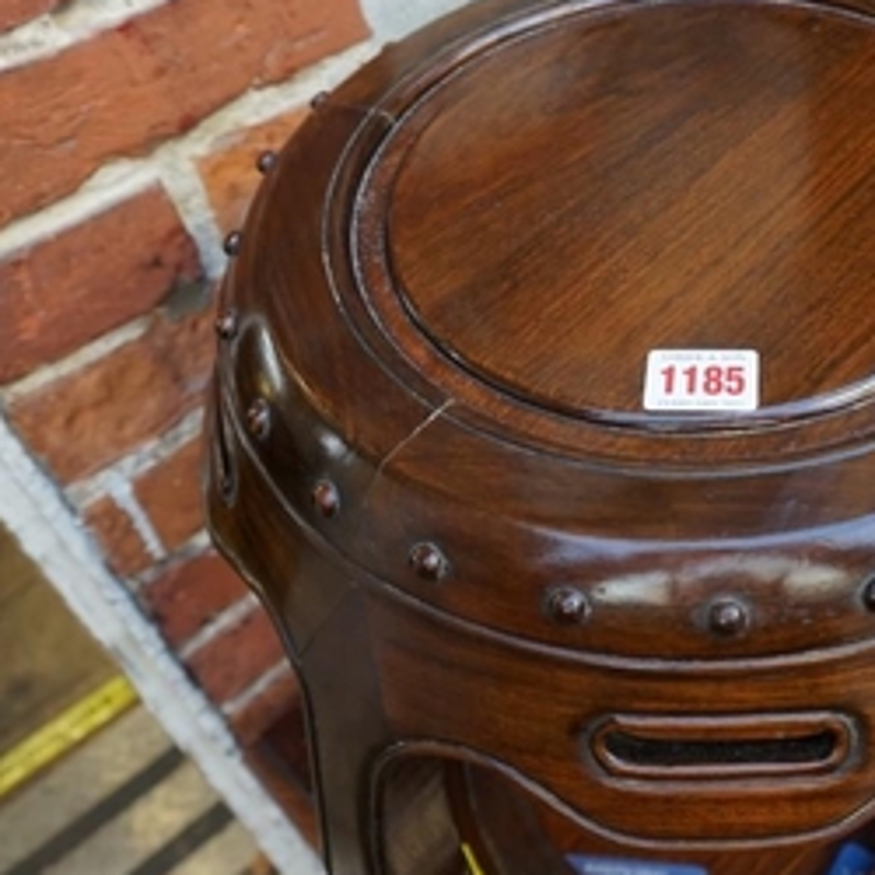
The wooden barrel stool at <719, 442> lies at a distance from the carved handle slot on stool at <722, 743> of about 104 mm.
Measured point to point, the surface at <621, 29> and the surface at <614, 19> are 8 mm apart.
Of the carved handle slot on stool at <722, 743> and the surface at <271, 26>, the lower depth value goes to the carved handle slot on stool at <722, 743>.
